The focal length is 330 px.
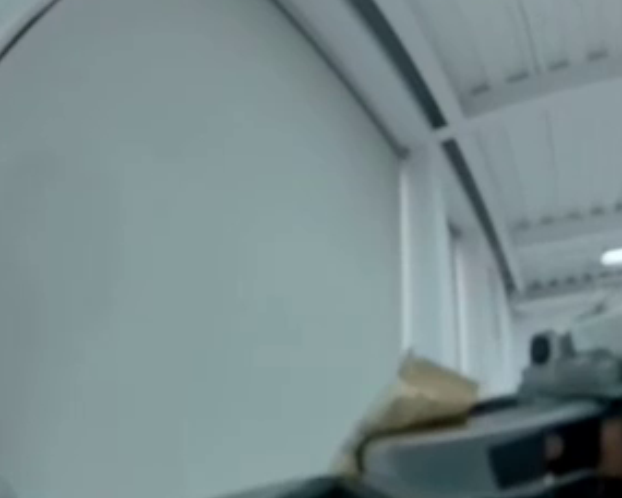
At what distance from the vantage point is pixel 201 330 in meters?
0.63

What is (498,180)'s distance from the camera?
7.896 feet

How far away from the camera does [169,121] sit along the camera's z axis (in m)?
0.70

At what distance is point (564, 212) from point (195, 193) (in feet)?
10.34

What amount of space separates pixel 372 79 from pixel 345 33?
0.860ft

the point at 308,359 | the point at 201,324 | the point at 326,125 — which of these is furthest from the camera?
the point at 326,125

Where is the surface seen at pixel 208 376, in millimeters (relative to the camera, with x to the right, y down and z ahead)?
(-209, 249, 611)

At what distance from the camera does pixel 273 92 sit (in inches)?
41.34

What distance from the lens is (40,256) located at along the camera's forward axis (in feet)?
1.43

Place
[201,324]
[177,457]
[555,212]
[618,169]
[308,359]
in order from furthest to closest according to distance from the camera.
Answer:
[555,212] → [618,169] → [308,359] → [201,324] → [177,457]

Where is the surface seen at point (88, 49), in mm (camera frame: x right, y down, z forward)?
(-450, -423, 581)

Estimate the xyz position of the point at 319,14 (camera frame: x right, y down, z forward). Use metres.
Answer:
(0.025, -0.993, 1.291)

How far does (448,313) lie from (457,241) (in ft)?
4.33

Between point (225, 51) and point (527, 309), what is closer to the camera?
point (225, 51)

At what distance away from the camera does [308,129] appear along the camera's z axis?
116.2cm

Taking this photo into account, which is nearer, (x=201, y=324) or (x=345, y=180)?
(x=201, y=324)

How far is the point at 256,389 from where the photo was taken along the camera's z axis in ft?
2.27

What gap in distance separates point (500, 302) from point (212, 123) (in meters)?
3.21

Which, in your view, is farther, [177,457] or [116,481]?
[177,457]

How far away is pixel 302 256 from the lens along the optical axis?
0.95 meters

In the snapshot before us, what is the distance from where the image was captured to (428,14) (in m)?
1.48

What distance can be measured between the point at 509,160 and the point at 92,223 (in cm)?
255.6

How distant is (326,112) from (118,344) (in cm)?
112.8
